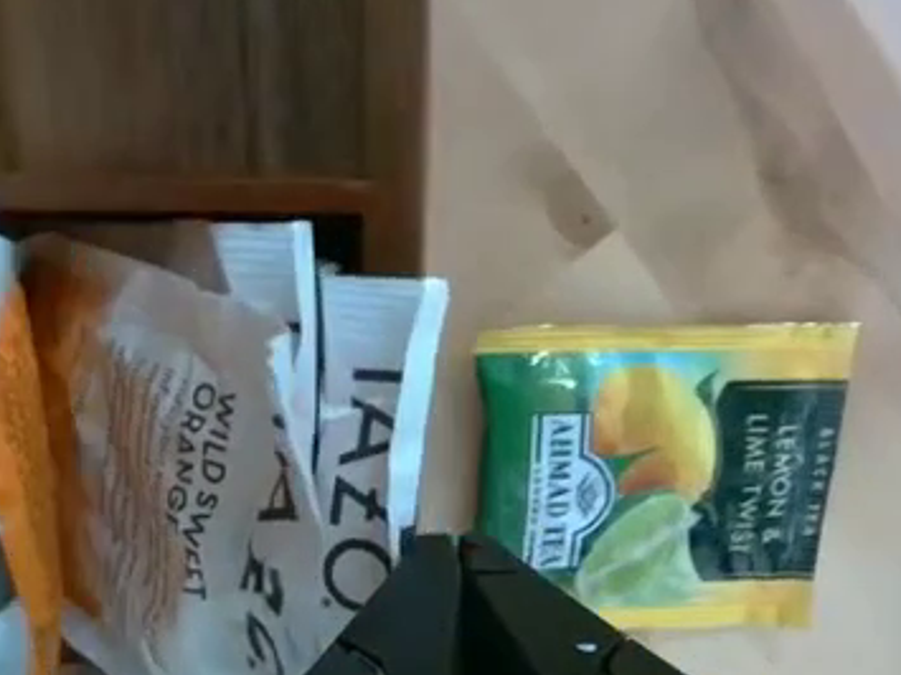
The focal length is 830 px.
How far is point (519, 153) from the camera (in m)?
0.149
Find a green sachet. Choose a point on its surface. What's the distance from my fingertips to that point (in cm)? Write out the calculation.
Where the fingertips would meet: at (473, 582), depth ≈ 10.9 cm
Green sachet: at (663, 430), depth ≈ 16.3 cm
Forward = object depth - fingertip depth = 16.3 - 10.9 = 5.4 cm
Right of the fingertips ≈ 4.3 cm
Down from the fingertips ≈ -2.1 cm
Total distance = √(forward² + right² + down²) = √(5.4² + 4.3² + (-2.1)²) = 7.2 cm
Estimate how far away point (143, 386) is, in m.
0.108
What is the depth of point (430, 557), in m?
0.097
